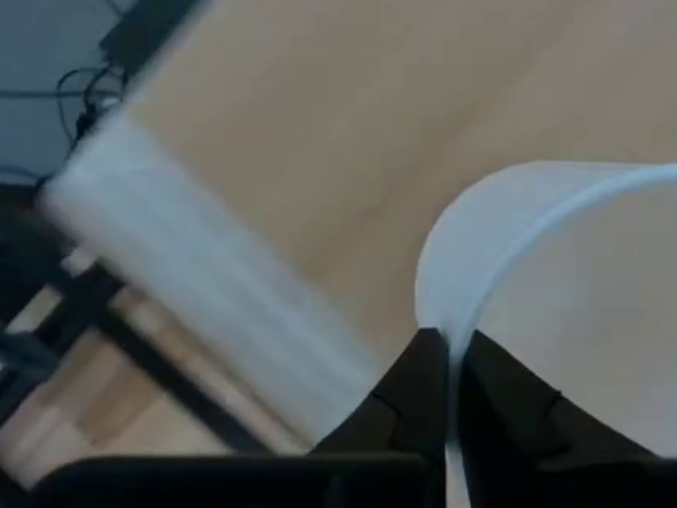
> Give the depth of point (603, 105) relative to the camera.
17.7 cm
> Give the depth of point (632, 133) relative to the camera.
17.6 cm
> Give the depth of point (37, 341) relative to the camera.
36.6 cm
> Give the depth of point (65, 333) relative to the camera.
36.6 cm
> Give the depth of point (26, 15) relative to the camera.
121.9 cm
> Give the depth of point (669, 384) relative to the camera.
12.7 cm
